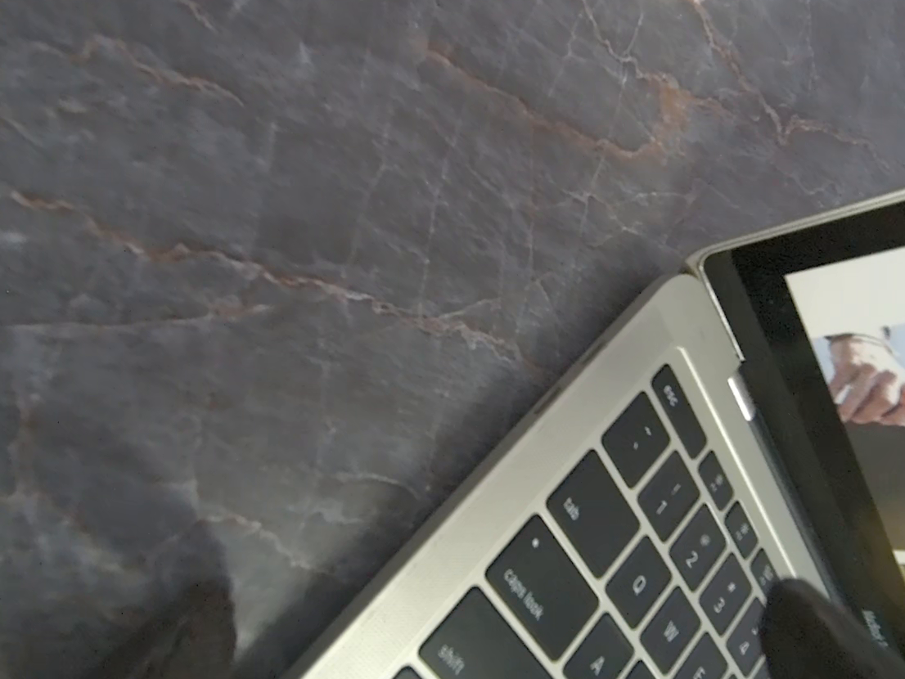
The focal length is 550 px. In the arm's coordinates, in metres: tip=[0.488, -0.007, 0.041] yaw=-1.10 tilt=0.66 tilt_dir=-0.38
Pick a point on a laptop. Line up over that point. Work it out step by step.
Laptop: at (862, 410)
Where the gripper would land: (443, 571)
Error right in the image ≈ 0.105 m
Error up in the image ≈ 0.022 m
Image right, in the arm's axes = (cos(yaw), sin(yaw)) = (cos(-1.10), sin(-1.10)) = (0.454, -0.891)
Image up, in the arm's axes = (-sin(yaw), cos(yaw)) = (0.891, 0.454)
Move = error right * image right + error up * image up = 0.105 * (0.454, -0.891) + 0.022 * (0.891, 0.454) = (0.067, -0.084) m
Goal = tip + move = (0.488, -0.007) + (0.067, -0.084) = (0.555, -0.091) m
Distance to move = sqrt(0.067^2 + (-0.084)^2) = 0.107 m
Lined up before moving (within 0.02 m)? 0.107 >= 0.02, so no
